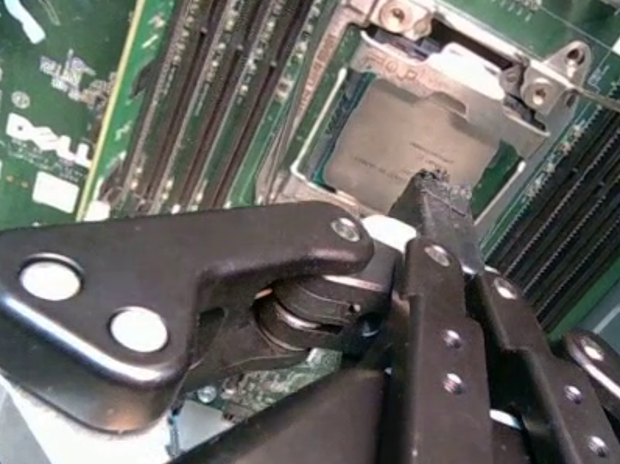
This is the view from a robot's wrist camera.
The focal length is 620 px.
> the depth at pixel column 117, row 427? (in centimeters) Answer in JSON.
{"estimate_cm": 7.1}
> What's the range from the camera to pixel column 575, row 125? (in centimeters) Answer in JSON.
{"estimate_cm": 17.9}
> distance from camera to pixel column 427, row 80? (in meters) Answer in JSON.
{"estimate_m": 0.163}
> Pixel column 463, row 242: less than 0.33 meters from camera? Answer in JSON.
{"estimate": true}
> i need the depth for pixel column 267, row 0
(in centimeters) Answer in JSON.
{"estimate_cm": 16.9}
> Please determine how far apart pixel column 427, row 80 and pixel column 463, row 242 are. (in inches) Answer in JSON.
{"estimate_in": 2.0}
